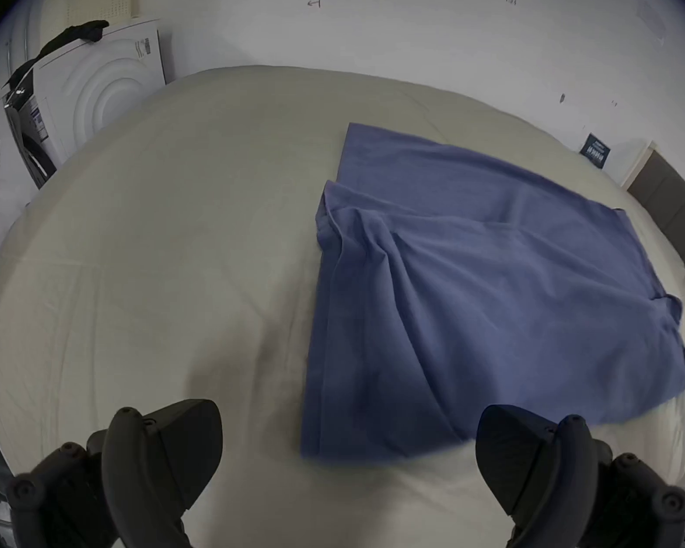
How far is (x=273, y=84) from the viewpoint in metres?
0.408

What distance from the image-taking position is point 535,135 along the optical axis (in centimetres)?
49.2

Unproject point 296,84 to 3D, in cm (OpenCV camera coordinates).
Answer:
(-9.6, -38.6, 40.6)

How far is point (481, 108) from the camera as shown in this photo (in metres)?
0.535

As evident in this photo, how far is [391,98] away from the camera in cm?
37.7

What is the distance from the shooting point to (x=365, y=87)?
1.400ft

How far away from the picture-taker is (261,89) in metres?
0.372

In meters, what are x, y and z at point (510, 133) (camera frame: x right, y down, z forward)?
(0.352, -0.309, 0.394)

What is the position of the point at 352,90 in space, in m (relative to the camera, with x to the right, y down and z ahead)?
(0.016, -0.347, 0.388)

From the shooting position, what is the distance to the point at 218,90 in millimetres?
384

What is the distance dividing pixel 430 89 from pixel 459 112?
28.2cm

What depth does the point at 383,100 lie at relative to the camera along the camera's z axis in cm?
35.3

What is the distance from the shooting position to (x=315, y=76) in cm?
49.2

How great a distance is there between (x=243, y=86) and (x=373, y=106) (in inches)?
11.84
